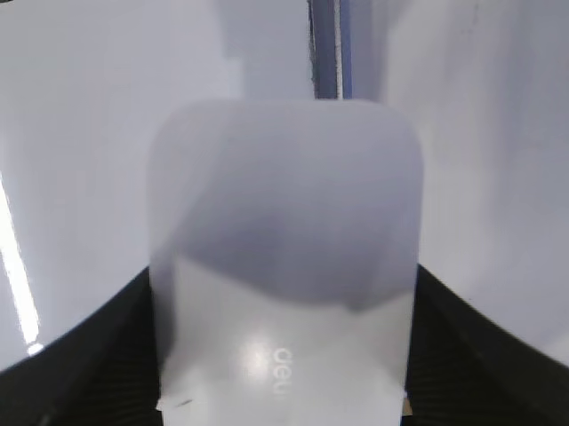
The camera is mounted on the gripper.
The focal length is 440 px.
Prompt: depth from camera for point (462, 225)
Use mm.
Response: 238

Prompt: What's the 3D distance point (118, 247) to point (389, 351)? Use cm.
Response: 16.8

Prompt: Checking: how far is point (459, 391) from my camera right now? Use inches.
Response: 3.1

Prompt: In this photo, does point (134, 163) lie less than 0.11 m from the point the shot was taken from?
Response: no

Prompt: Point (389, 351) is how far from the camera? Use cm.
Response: 10.3

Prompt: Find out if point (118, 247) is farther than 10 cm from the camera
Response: yes

